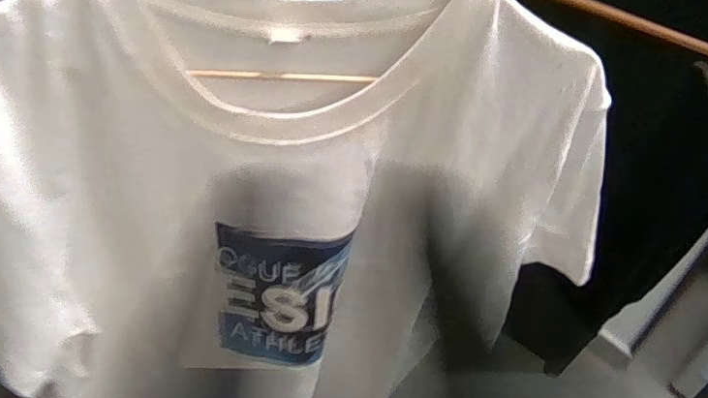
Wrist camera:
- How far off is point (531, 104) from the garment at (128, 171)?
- ~12 inches
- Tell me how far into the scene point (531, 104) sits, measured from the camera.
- ~18 inches
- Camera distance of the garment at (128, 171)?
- ~19 inches
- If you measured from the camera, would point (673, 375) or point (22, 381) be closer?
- point (22, 381)
